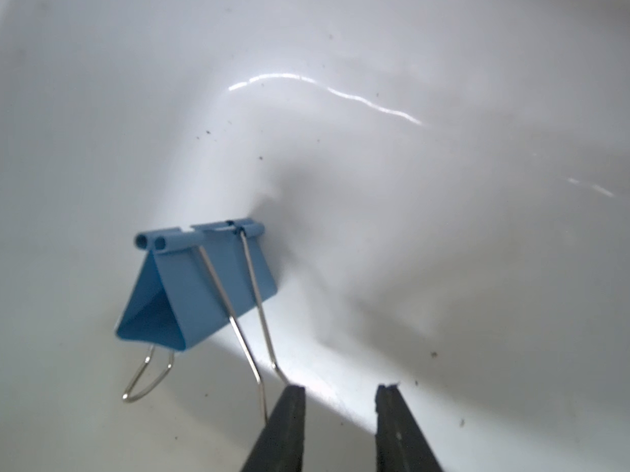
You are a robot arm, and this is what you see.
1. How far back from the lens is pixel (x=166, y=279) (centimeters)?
About 8.6 cm.
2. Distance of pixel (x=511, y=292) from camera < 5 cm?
No.
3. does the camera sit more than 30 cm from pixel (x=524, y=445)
No.
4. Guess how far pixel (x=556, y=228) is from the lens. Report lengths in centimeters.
About 10.0 cm.
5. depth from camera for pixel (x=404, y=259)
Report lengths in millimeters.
About 115 mm.
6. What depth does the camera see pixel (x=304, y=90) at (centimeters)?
About 11.9 cm.
